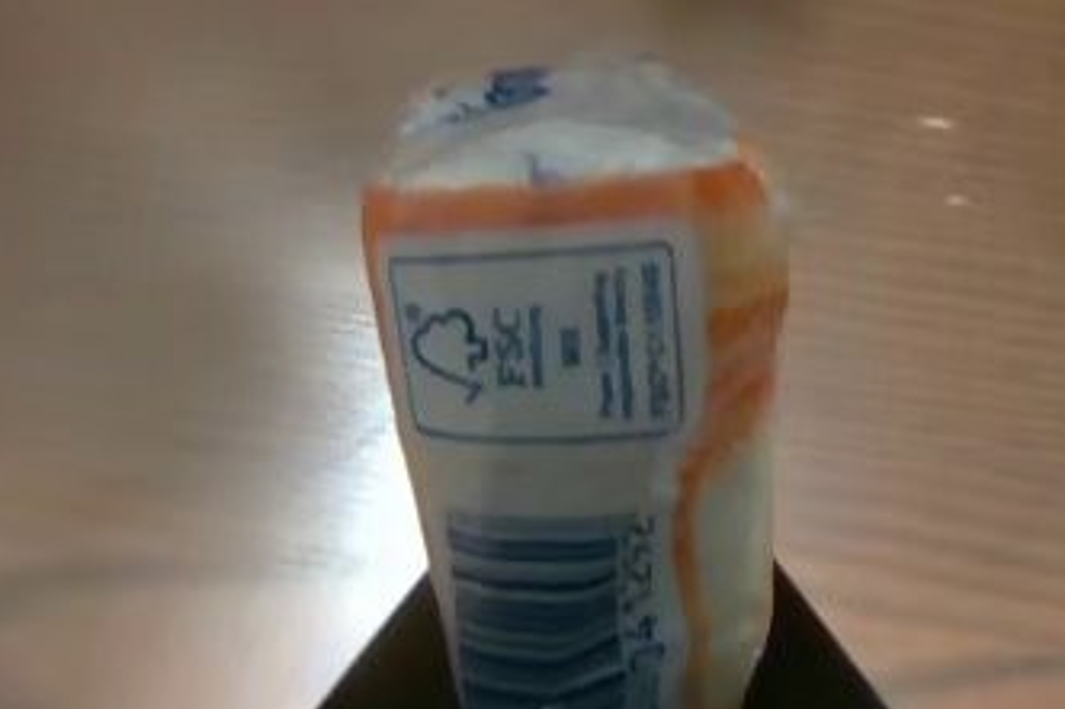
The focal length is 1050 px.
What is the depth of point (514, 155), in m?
0.056
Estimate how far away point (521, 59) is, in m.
0.221
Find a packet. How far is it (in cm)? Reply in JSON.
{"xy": [572, 213], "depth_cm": 5.4}
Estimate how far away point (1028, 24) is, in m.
0.222
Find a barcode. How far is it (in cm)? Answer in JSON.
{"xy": [530, 566], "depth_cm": 5.9}
